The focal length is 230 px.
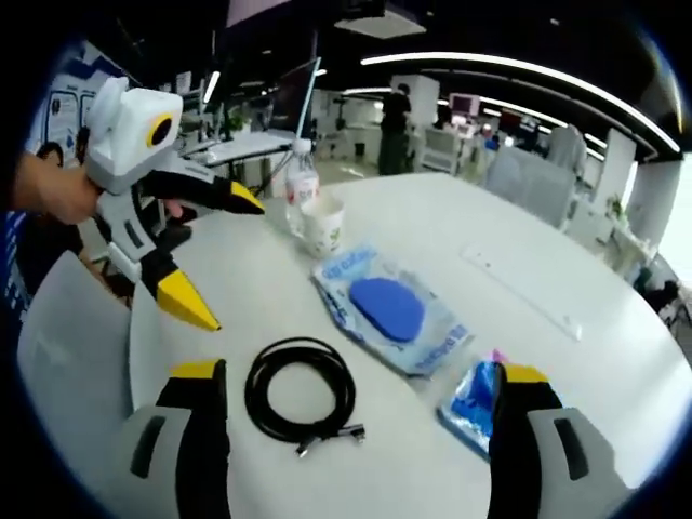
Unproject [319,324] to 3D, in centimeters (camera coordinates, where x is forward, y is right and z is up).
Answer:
(26.7, -4.5, -7.4)

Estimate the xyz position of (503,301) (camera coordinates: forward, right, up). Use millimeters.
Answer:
(316, 239, -61)

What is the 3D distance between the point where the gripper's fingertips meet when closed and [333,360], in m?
0.109

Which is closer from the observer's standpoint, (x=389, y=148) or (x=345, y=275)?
(x=345, y=275)

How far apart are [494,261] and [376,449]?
402 millimetres

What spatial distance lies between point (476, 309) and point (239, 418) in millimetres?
329

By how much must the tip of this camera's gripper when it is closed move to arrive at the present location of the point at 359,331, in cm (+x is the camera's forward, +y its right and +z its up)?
(12.7, -0.8, -2.2)

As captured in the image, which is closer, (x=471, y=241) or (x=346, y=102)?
(x=471, y=241)

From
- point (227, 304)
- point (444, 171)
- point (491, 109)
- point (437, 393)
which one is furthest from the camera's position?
point (491, 109)

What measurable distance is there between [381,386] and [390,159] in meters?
3.664

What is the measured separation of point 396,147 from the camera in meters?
3.255

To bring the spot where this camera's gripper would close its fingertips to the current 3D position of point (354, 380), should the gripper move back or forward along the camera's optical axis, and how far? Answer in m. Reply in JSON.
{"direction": "forward", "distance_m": 0.085}

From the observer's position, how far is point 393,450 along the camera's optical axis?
15.3cm

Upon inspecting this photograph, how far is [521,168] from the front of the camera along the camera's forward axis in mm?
861

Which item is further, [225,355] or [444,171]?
[444,171]

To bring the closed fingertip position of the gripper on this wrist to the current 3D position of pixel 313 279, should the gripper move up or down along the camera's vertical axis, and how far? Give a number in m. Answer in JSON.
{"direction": "up", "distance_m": 0.032}

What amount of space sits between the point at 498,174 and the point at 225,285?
1236 millimetres

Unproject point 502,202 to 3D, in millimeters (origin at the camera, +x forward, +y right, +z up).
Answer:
(747, 570, 238)

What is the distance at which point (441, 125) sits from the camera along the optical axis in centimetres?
230.9

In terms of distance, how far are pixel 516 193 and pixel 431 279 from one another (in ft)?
3.149

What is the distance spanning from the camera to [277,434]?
0.154 meters

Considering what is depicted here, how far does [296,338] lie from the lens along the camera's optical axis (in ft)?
0.716

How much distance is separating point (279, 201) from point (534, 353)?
2.060 ft

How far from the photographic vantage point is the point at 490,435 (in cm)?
14.7

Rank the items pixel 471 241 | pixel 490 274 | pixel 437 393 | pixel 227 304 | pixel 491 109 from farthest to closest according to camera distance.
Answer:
pixel 491 109
pixel 471 241
pixel 490 274
pixel 227 304
pixel 437 393

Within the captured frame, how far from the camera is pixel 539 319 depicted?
28.2 cm

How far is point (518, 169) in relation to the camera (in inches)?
34.43
